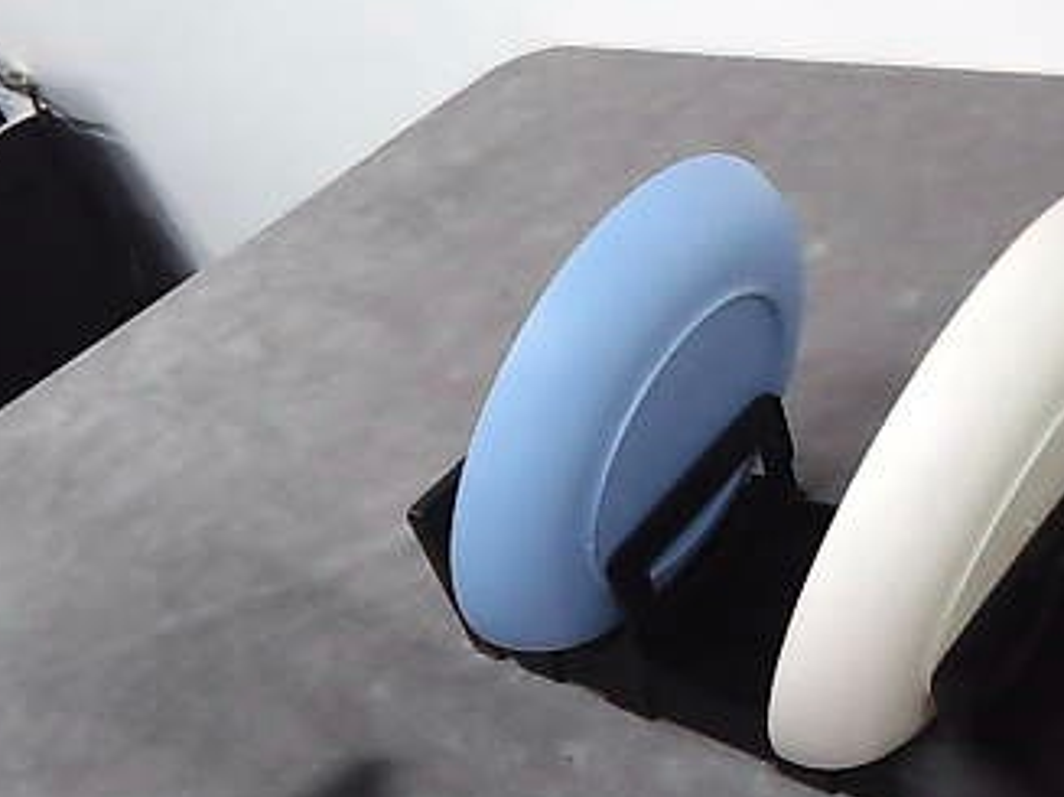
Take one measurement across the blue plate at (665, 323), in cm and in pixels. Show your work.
Real size ≈ 18.4 cm
Edges: (466, 617), (772, 188)
Size in pixels = √((772 − 466)² + (617 − 188)²) = 527 px
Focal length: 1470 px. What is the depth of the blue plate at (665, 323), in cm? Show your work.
Depth = focal length × real size / size in pixels = 1470 × 18.4 / 527 = 51.3 cm
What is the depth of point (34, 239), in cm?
176.0
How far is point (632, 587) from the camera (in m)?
0.530
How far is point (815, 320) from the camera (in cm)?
73.6
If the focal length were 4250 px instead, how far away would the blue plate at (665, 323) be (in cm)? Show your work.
Depth = focal length × real size / size in pixels = 4250 × 18.4 / 527 = 148.4 cm
